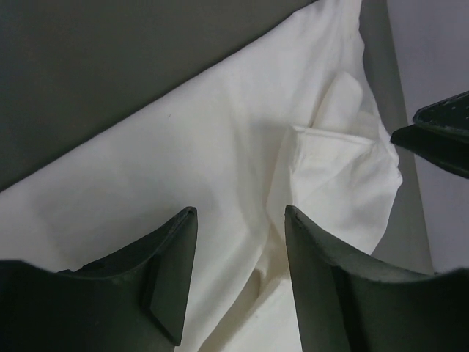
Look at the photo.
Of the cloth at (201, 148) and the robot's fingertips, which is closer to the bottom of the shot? the robot's fingertips
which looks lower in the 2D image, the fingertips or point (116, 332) point (116, 332)
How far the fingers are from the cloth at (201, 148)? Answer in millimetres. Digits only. 42
